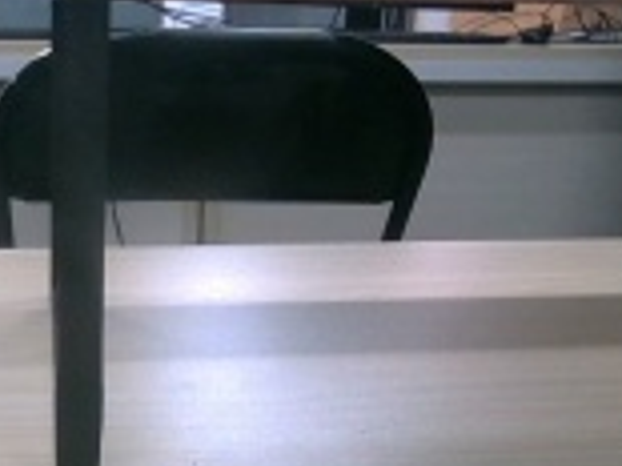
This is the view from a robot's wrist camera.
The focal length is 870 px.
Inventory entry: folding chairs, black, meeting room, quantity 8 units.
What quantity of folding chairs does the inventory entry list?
8 units
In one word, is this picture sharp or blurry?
Blurry
nearer the camera? the spot at <126, 295> or the spot at <78, 222>
Of the spot at <126, 295> and the spot at <78, 222>, the camera is closer to the spot at <78, 222>.
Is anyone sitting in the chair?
No, nobody is sitting in the chair.
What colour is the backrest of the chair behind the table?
The chair's backrest is black.
